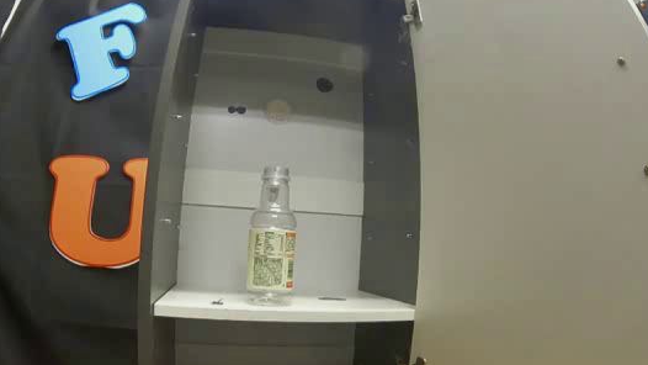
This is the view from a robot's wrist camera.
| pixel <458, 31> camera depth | 447 mm. |
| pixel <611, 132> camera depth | 236 mm. |
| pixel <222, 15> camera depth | 706 mm. |
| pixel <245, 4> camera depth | 663 mm. |
